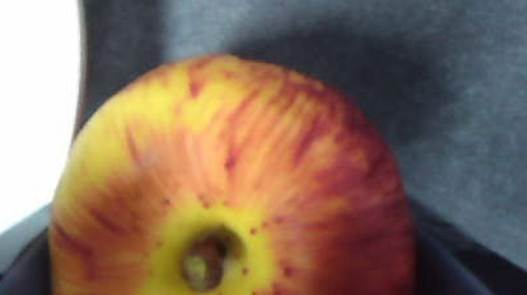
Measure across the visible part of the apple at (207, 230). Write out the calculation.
Actual size ~ 6.4 cm
Edge pixels: (50, 230), (411, 230)
Apparent size = 411 - 50 = 361 px
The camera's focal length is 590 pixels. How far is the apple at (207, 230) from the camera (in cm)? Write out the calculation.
Distance = focal length * actual size / apparent size = 590 * 6.4 / 361 = 10.5 cm
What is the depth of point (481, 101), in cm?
15.0
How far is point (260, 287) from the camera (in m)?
0.098
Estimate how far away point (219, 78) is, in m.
0.105
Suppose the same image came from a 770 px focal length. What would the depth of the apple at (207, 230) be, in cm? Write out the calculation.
Distance = focal length * actual size / apparent size = 770 * 6.4 / 361 = 13.7 cm
